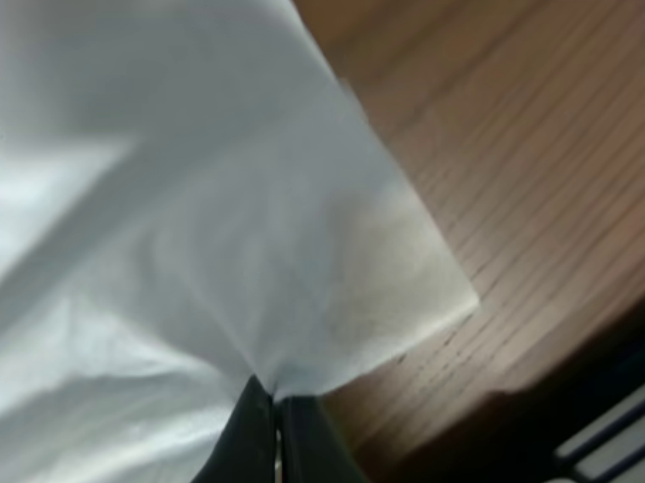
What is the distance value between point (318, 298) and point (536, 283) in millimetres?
80

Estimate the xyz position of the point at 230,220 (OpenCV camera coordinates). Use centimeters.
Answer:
(-3.0, -0.7, 14.7)

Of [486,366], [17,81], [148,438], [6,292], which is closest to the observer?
[17,81]

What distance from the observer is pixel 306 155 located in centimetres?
14.4

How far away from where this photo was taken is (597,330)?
0.614 feet

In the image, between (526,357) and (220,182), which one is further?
(526,357)

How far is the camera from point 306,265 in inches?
6.15

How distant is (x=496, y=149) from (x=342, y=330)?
3.13 inches

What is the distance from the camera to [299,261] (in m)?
0.155

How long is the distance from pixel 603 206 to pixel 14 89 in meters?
0.190

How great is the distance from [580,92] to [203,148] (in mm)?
117

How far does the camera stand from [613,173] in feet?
0.532

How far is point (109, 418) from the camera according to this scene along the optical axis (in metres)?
0.161

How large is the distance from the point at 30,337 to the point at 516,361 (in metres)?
0.180

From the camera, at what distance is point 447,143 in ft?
0.489

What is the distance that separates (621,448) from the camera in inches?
7.39

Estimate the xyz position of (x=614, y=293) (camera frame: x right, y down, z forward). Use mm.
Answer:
(107, 19, 182)

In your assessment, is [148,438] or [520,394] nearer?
[148,438]

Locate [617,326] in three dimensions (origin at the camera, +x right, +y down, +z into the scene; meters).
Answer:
(0.112, 0.033, 0.188)

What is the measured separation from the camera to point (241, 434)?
6.7 cm

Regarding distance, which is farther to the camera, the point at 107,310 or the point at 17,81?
the point at 107,310

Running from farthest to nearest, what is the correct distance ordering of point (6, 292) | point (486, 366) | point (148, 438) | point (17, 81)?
point (486, 366)
point (148, 438)
point (6, 292)
point (17, 81)

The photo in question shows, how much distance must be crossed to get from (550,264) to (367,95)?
0.091m
